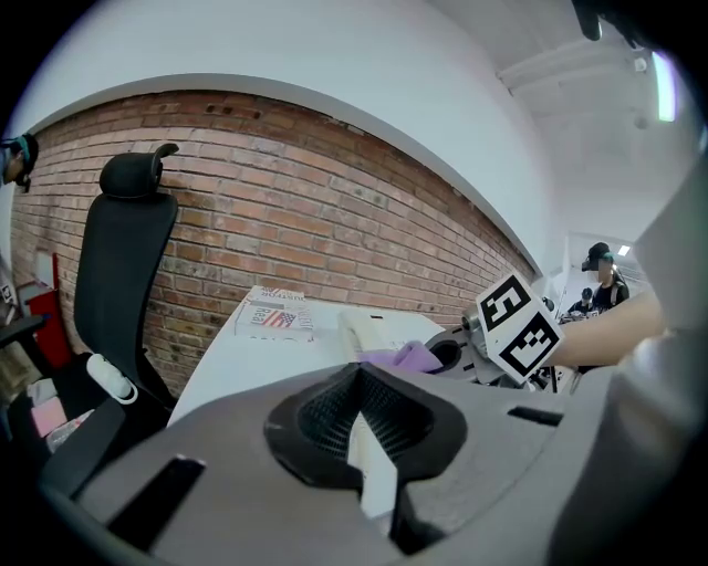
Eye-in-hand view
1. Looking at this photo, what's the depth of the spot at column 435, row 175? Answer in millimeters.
697 millimeters
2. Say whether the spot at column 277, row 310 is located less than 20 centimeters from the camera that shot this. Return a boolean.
False
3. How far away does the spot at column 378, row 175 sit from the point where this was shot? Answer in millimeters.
606 millimeters
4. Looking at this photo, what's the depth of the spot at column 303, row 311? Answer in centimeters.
43.3 centimeters
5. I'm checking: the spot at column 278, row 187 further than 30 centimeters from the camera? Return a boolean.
True
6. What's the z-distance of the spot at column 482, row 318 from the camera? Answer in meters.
0.151 meters
